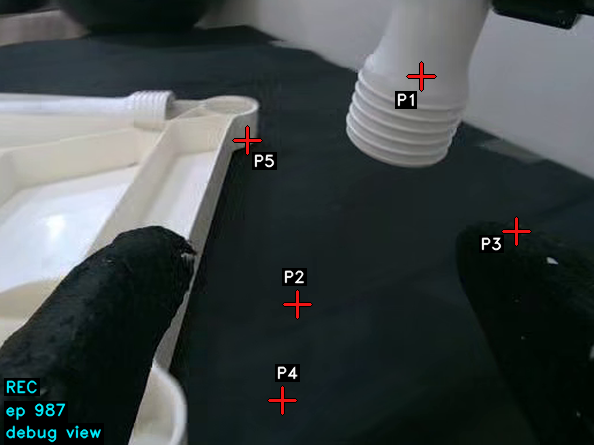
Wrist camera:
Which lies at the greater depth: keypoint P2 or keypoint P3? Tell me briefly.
Looks like keypoint P2.
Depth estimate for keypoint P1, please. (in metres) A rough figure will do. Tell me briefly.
Somewhere near 0.18 m.
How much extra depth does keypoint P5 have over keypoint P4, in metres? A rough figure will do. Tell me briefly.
Roughly 0.22 m.
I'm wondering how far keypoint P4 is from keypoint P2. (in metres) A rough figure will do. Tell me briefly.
Around 0.06 m, point to point.
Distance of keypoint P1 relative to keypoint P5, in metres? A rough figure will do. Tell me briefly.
Just about 0.29 m.
